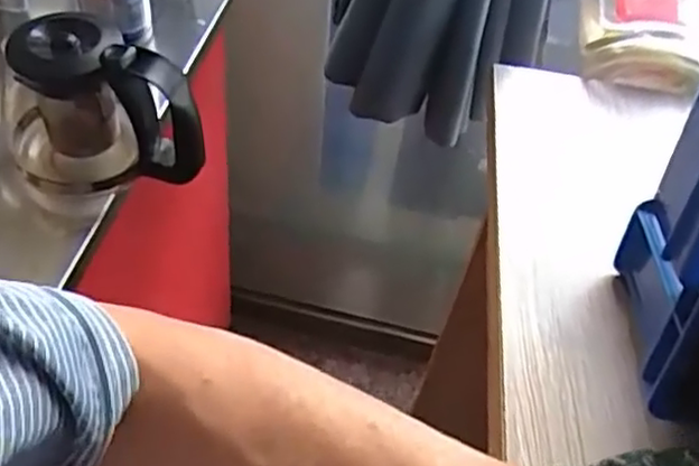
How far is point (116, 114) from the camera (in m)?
0.507
